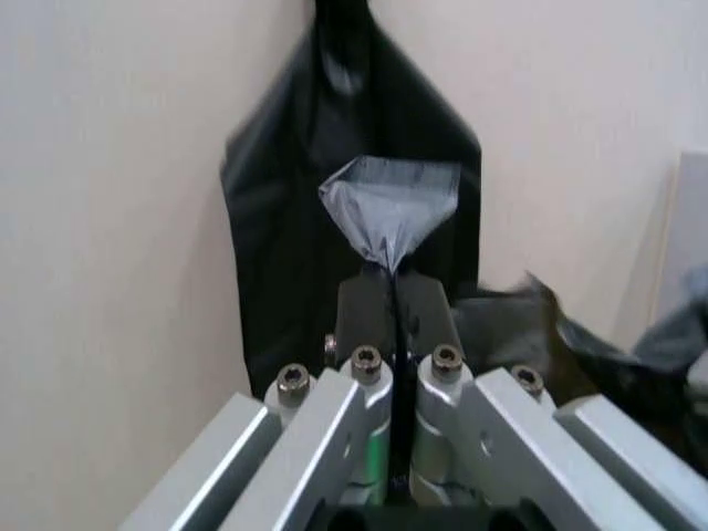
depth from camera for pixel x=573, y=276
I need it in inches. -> The depth is 22.8 in.
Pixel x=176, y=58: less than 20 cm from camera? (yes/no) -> no
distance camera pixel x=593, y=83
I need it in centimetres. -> Somewhere near 51.2 cm.
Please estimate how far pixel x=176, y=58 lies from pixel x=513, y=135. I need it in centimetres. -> Around 41.1 cm, point to point.
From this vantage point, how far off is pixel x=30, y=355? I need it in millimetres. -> Roughly 339 mm from the viewpoint.
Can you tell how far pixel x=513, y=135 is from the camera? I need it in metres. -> About 0.482 m from the camera.
